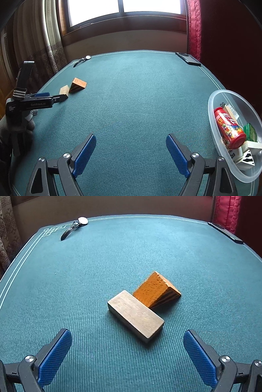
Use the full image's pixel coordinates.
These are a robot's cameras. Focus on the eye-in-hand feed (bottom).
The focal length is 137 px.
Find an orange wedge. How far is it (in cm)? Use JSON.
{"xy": [156, 289], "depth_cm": 14.8}
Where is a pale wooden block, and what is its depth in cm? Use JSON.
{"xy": [136, 316], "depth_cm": 13.3}
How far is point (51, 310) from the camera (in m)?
0.152
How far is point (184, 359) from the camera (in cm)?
11.4
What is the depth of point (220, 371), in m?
0.054
